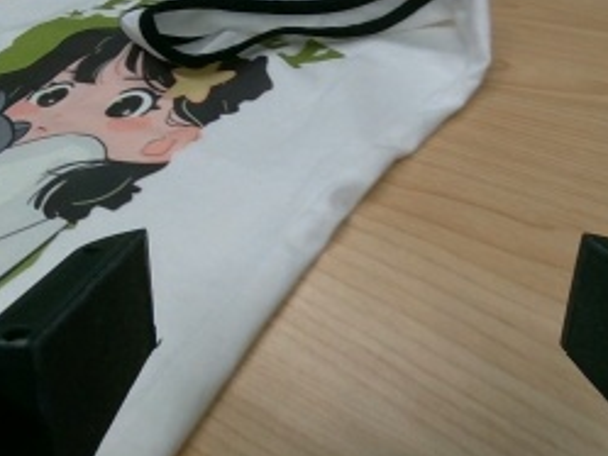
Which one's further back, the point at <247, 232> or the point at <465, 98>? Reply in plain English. The point at <465, 98>, I'd say.
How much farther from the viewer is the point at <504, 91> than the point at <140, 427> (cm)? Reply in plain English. The point at <504, 91> is 9.5 cm farther back.
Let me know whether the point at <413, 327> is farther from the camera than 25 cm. No.
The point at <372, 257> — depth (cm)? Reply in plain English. Approximately 17.5 cm.
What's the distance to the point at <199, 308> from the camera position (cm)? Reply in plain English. 16.4 cm.
